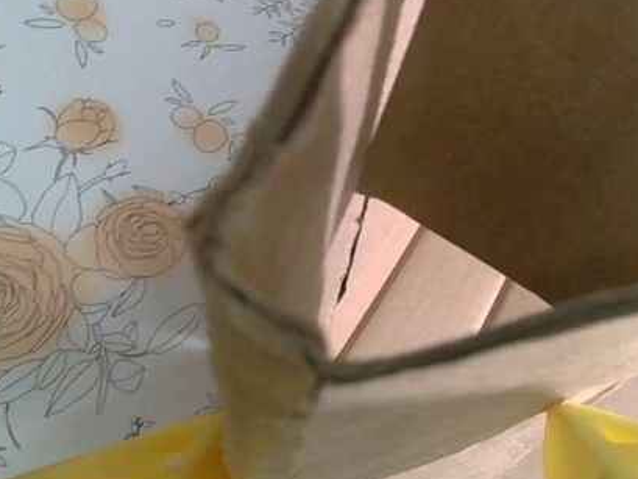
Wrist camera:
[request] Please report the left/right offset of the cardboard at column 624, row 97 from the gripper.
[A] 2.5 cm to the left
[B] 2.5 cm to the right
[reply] [B]
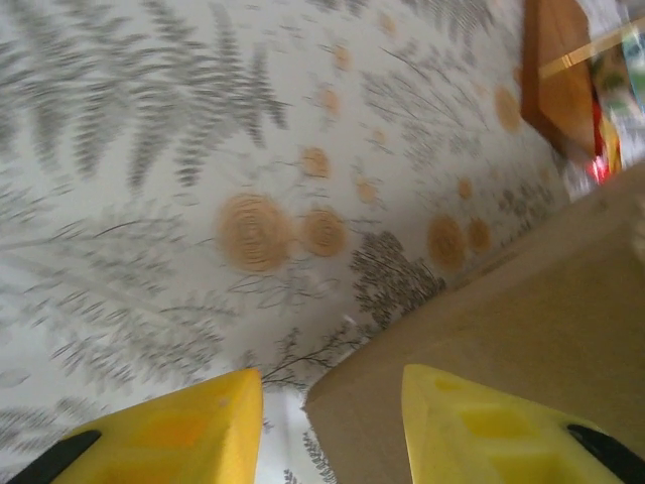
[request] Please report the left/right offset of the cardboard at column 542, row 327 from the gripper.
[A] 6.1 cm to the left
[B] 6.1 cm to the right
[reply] [B]
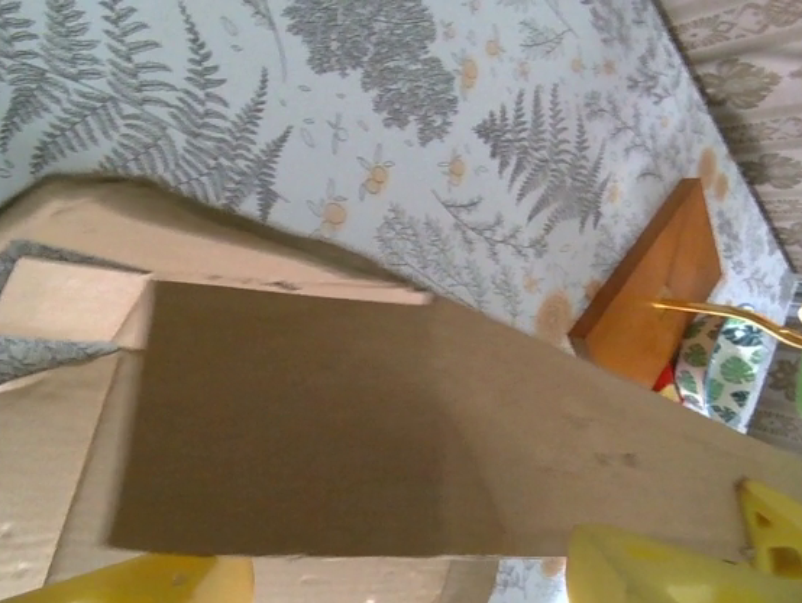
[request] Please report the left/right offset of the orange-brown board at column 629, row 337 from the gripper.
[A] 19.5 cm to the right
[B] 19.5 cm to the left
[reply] [A]
